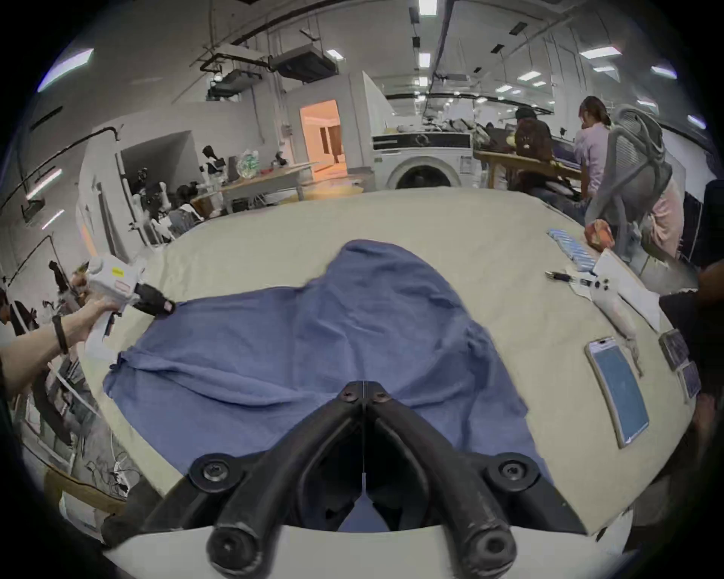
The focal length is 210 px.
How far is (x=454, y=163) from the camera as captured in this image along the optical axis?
1018mm

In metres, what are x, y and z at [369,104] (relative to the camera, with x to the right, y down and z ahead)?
(0.198, -4.940, 4.336)

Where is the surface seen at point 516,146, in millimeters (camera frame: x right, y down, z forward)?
(924, -857, 866)

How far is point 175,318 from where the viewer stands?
12.89 inches

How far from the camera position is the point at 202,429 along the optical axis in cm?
15.9

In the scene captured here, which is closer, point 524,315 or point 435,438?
point 435,438

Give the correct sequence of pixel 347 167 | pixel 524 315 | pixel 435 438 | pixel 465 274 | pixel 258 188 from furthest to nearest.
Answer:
pixel 347 167 → pixel 258 188 → pixel 465 274 → pixel 524 315 → pixel 435 438

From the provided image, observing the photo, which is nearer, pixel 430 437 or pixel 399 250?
pixel 430 437

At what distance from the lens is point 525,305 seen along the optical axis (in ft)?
0.818

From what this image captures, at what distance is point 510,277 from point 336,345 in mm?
296

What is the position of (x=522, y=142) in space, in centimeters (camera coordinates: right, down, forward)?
(93.4, -85.5, 81.2)

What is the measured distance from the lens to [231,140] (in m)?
3.785

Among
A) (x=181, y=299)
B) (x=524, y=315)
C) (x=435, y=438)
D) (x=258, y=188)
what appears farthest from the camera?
(x=258, y=188)

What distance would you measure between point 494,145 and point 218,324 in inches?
65.66

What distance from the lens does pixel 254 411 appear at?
18.2 cm

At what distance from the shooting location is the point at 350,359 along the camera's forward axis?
0.221m

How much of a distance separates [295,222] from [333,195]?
1126 mm

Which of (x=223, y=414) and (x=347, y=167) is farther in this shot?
(x=347, y=167)

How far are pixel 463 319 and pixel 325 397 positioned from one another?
0.568 feet

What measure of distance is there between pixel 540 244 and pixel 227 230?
111.7 centimetres

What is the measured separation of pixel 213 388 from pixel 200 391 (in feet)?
0.078

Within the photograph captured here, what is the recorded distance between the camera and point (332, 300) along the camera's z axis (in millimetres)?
287

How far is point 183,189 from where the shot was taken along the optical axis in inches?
123.84
